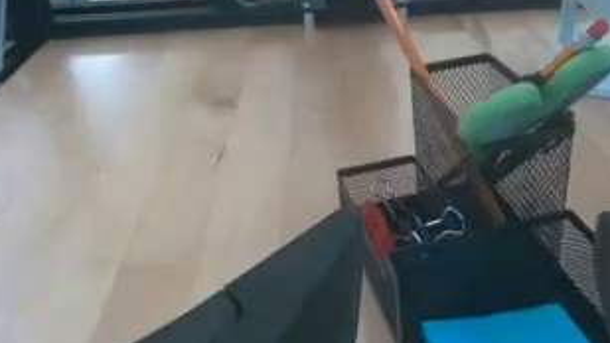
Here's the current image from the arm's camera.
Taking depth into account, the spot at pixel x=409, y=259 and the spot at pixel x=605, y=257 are 22 centimetres apart.
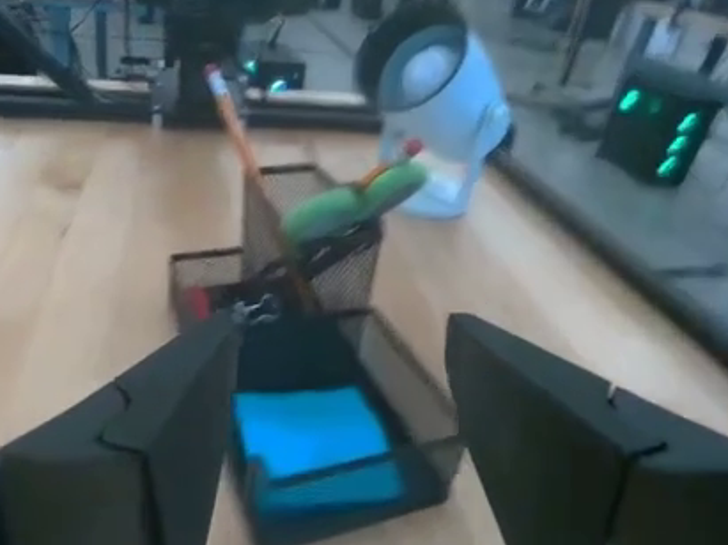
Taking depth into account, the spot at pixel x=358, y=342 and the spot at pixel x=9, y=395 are 20 centimetres apart.
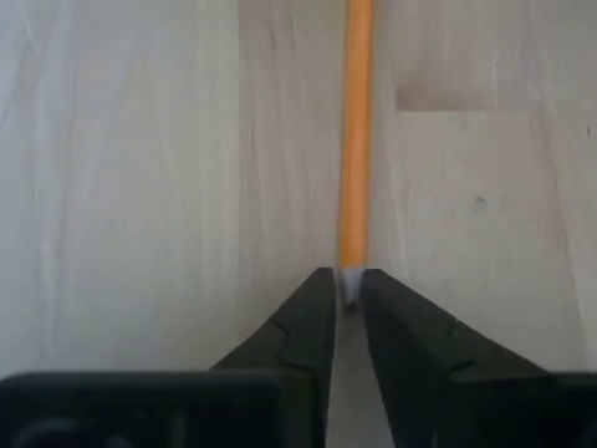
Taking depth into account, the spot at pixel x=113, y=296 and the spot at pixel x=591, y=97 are 14 centimetres apart.
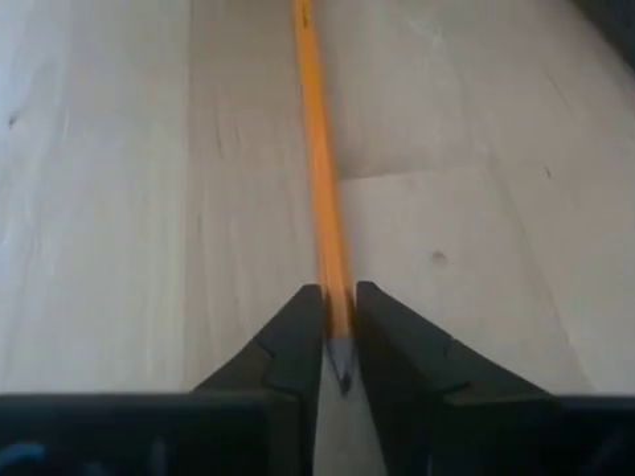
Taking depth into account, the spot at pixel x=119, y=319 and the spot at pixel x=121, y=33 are 10 centimetres apart.
